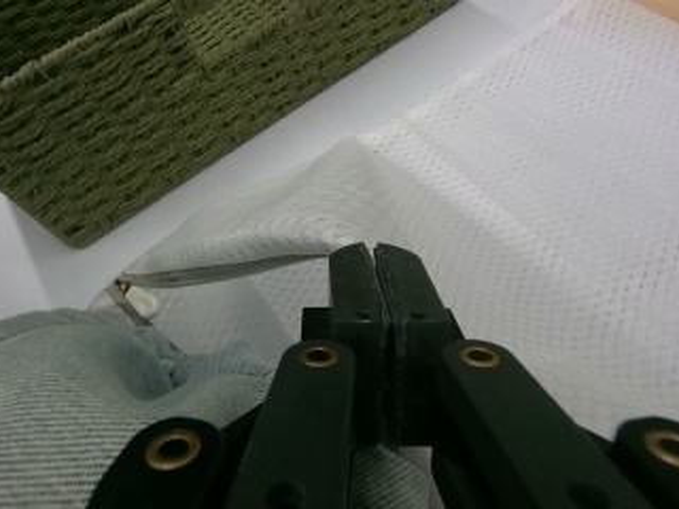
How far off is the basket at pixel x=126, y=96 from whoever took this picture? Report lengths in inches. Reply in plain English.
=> The distance between the lens and the basket at pixel x=126, y=96 is 10.8 inches.
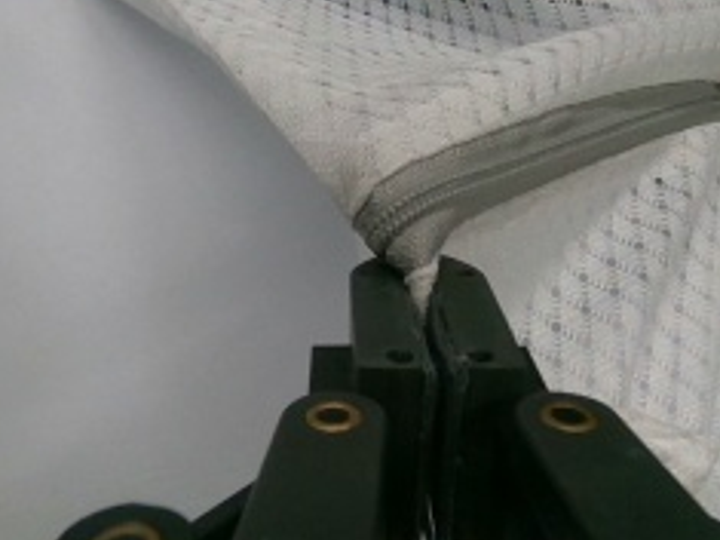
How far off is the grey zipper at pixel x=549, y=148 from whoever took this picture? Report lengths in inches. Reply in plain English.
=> The distance between the lens and the grey zipper at pixel x=549, y=148 is 5.4 inches.
